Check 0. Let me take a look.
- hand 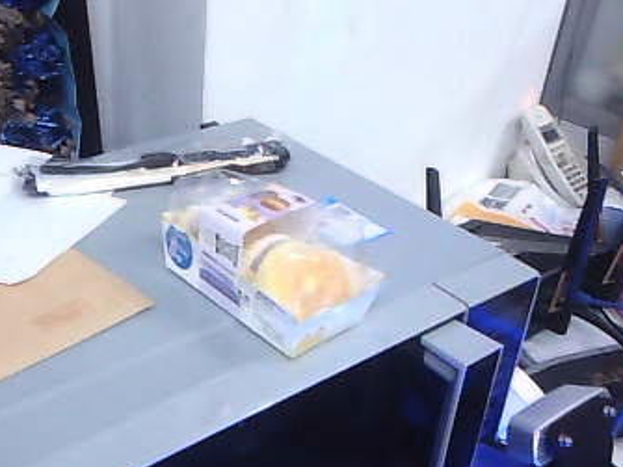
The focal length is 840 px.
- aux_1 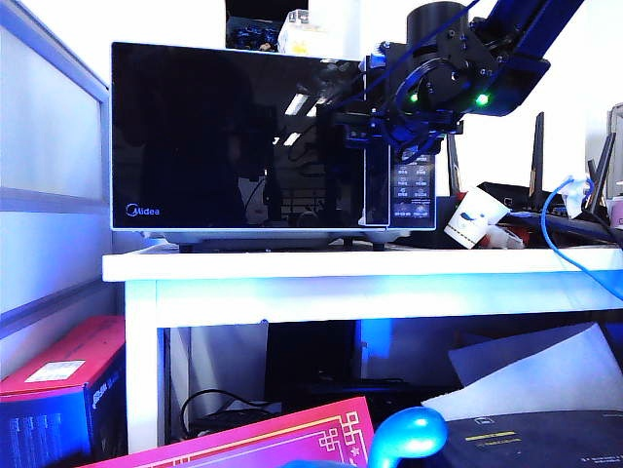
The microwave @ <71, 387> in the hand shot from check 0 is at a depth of 0.437 metres.
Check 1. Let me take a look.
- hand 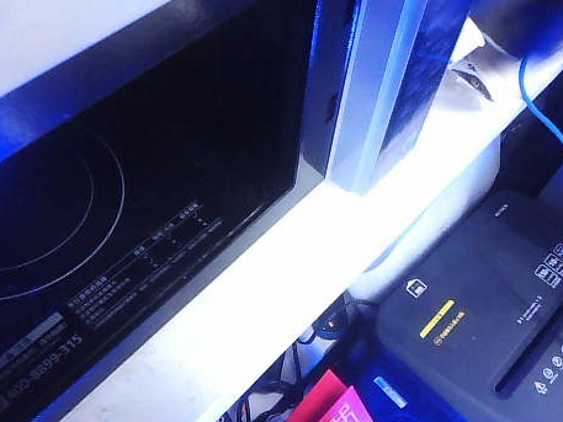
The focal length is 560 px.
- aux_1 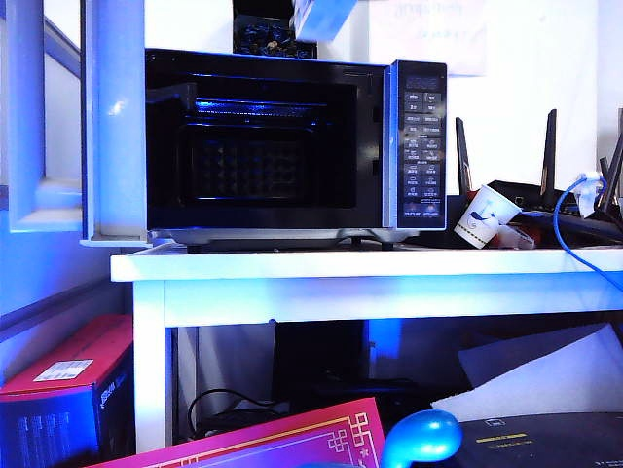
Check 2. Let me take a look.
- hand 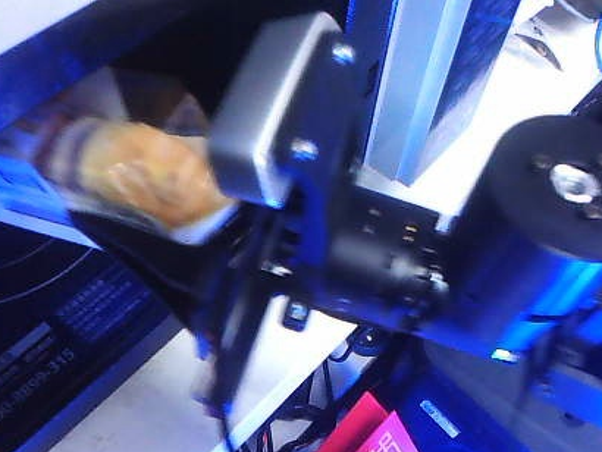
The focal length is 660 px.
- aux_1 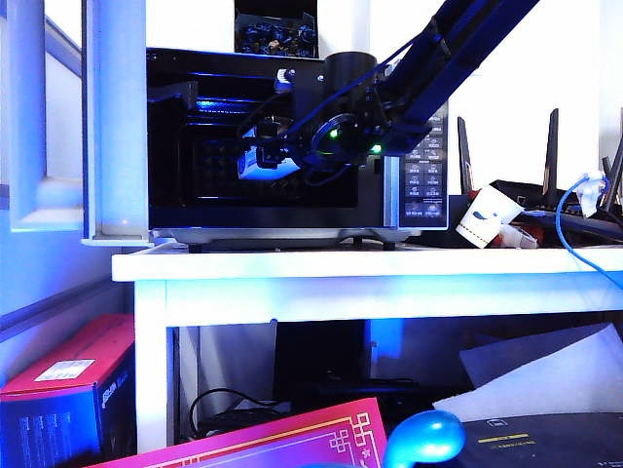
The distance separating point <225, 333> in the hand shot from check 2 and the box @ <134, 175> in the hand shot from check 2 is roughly 0.071 metres.
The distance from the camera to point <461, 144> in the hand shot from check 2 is 0.501 metres.
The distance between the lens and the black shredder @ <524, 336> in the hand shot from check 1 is 0.677 metres.
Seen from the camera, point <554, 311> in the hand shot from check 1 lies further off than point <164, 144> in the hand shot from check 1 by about 0.265 metres.
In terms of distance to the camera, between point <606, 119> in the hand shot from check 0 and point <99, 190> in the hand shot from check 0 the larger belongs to point <606, 119> in the hand shot from check 0.
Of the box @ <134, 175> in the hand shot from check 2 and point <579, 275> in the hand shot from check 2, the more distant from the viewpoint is the box @ <134, 175> in the hand shot from check 2.
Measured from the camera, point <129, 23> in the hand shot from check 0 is 0.932 metres away.
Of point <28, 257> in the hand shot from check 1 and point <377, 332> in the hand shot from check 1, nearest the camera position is point <28, 257> in the hand shot from check 1.
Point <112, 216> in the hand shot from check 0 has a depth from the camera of 0.595 metres.
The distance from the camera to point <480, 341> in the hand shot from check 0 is 0.526 metres.
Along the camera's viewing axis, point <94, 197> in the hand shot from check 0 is 0.614 metres out.
